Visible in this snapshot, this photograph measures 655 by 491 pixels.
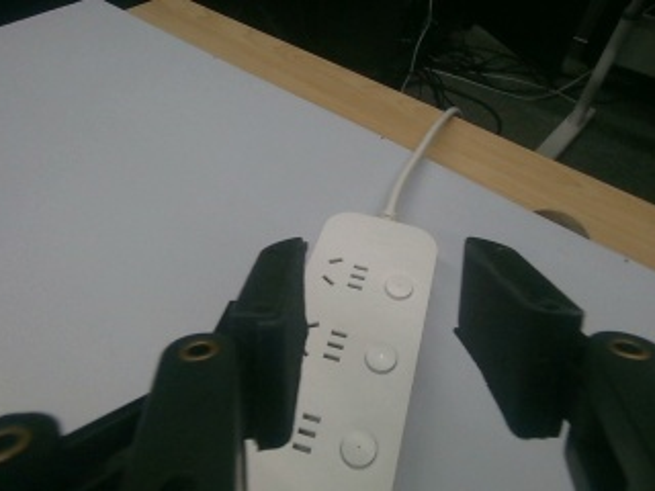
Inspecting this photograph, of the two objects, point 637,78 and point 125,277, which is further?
point 637,78

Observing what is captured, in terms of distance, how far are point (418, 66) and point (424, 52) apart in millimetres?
55

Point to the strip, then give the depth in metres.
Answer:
(367, 338), 0.212 metres

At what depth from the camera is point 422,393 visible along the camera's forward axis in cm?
22.9

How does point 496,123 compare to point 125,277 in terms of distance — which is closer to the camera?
point 125,277

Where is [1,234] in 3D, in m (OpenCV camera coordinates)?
(-0.208, -0.007, 0.286)

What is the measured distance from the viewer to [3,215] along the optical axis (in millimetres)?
295

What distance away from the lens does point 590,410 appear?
0.065m

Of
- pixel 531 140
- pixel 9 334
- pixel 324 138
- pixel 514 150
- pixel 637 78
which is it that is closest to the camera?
pixel 9 334

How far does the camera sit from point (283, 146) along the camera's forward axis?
353mm

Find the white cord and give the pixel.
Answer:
[414,162]

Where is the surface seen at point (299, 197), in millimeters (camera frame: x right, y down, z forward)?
(-19, -34, 316)

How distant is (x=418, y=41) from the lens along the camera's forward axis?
1.626 m

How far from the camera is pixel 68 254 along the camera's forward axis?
0.277 meters

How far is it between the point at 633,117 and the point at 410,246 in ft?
5.825

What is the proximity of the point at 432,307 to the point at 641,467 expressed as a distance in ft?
0.703

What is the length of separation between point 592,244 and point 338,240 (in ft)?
0.593

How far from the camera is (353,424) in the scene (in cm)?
18.6

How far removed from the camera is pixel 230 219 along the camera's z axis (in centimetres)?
30.1
